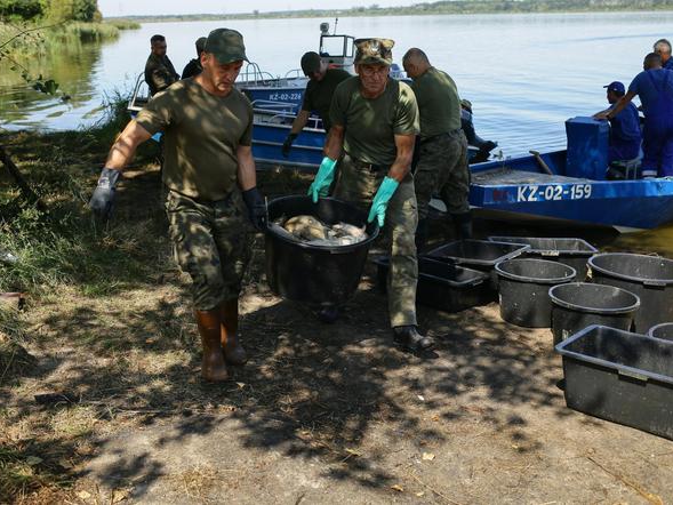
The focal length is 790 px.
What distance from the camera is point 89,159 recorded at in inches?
473

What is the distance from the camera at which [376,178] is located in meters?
5.97

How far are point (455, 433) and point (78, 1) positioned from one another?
62299 mm

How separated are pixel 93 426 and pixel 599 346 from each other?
326cm

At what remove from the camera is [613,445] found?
15.2 ft

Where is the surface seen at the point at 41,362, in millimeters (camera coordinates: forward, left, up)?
(5337, 2006, -750)

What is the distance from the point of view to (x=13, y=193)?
29.5ft

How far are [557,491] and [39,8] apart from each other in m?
33.6

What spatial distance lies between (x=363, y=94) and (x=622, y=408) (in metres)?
2.78

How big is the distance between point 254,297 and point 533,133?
14426 millimetres

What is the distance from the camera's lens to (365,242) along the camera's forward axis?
5.38m

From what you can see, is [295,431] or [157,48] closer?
[295,431]

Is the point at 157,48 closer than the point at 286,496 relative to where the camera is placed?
No

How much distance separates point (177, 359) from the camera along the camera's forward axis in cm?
551

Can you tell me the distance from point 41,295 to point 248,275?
1.87m

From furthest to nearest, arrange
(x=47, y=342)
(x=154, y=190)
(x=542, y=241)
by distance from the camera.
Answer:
(x=154, y=190) > (x=542, y=241) > (x=47, y=342)

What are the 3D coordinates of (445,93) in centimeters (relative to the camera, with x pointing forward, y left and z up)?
(779, -107, 157)

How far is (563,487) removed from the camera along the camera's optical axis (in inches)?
165

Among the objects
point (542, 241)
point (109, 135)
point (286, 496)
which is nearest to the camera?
point (286, 496)

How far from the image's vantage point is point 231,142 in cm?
486

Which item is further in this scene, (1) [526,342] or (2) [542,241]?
(2) [542,241]

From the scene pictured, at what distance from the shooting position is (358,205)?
609cm

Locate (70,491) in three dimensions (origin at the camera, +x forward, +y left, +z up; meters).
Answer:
(3.84, 1.30, -1.17)
